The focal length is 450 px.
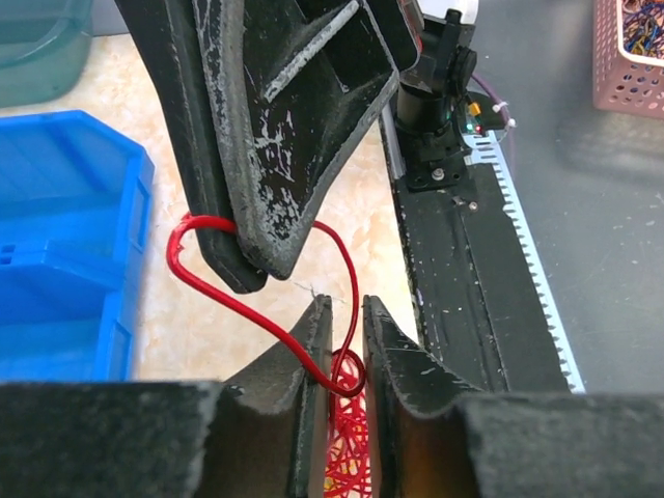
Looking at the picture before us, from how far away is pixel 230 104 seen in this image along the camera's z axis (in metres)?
0.08

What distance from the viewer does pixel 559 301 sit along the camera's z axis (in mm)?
423

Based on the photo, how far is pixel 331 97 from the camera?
0.12 m

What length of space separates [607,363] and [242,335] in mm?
336

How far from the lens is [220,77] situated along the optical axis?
82mm

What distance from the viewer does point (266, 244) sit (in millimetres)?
81

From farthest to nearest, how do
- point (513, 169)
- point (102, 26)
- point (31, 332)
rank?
point (102, 26), point (513, 169), point (31, 332)

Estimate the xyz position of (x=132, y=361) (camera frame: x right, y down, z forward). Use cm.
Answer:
(-18.1, 10.2, 41.0)

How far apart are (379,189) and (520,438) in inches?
18.89

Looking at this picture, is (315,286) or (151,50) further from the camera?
(315,286)

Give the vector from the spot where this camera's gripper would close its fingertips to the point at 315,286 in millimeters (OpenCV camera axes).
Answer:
(-21, 18, 300)

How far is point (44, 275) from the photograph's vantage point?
36.3 centimetres

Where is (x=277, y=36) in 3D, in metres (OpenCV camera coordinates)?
(-0.012, -0.049, 0.103)

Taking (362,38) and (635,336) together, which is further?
(635,336)

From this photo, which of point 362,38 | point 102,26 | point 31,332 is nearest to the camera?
point 362,38

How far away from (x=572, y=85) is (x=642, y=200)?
0.599 feet

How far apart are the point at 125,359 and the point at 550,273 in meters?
0.41

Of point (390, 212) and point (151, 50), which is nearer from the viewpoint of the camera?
point (151, 50)

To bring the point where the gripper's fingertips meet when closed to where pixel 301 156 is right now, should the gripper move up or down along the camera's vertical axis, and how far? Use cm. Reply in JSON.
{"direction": "up", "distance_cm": 4.0}

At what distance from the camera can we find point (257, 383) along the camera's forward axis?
0.08 m

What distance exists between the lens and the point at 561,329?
0.41m

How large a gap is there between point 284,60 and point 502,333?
0.37 meters

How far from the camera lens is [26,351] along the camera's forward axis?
429 millimetres

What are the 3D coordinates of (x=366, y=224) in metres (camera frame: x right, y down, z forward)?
(0.038, -0.026, 0.481)

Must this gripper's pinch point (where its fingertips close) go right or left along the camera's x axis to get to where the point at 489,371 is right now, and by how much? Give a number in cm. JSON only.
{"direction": "right", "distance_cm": 13.6}

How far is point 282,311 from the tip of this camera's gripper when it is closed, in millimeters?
296

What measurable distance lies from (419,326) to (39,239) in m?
0.41
